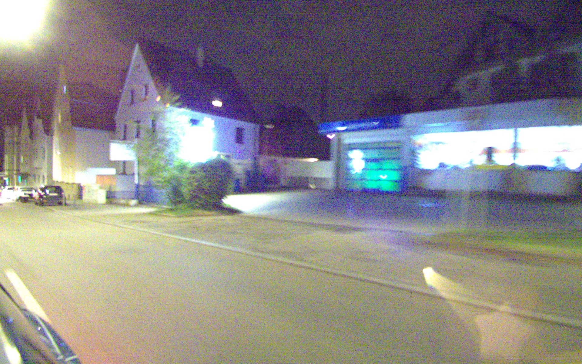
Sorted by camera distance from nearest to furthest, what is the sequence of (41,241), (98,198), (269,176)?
(41,241), (269,176), (98,198)

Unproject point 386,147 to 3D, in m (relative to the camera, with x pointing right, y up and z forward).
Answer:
(6.19, 2.00, 18.63)

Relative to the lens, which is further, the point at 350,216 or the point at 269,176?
the point at 269,176

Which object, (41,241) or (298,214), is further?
(298,214)

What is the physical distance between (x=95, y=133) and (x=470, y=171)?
32.8 metres

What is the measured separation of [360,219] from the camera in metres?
10.8

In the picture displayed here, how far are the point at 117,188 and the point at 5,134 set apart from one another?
55.1m

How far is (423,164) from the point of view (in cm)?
1712

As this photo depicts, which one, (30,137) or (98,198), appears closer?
(98,198)

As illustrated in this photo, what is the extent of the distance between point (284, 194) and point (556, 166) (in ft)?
43.2

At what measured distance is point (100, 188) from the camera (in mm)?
23727

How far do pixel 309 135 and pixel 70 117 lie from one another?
30148 mm

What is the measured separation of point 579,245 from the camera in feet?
18.8

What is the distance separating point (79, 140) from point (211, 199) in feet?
77.9

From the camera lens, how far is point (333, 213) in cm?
1218

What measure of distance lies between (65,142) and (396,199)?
34.1 metres

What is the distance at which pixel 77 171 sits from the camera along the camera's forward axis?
29.6 meters

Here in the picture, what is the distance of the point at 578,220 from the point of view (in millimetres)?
8434

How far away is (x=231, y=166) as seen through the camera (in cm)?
1410

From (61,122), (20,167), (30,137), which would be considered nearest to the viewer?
(61,122)

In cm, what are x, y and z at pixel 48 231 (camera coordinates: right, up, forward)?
(-772, -160, 979)

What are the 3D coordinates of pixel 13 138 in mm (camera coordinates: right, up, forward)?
(-51607, 7744, 57254)

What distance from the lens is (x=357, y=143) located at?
19.9 metres
